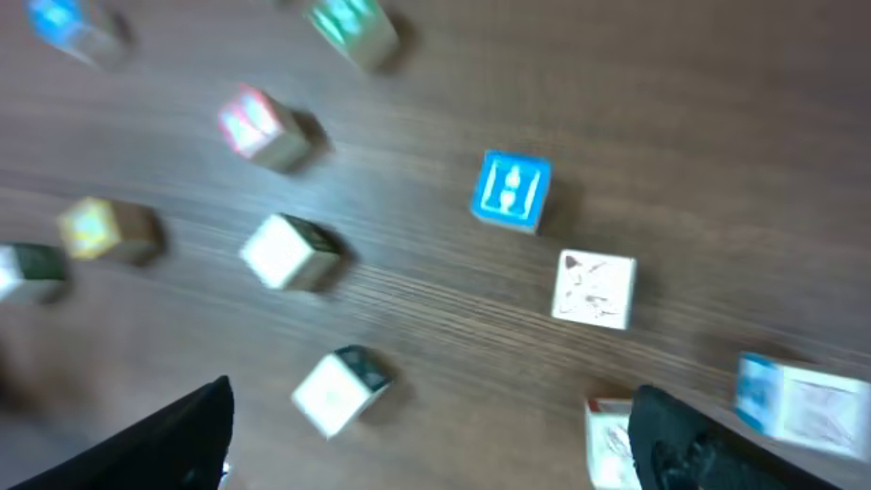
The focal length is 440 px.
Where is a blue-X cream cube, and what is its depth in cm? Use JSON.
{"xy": [512, 188], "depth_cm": 20.0}
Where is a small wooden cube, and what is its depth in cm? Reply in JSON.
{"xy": [264, 135], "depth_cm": 23.8}
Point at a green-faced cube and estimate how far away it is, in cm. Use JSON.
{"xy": [31, 263], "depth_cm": 29.1}
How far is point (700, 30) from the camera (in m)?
0.21
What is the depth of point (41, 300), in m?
0.31
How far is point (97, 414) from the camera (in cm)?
28.6
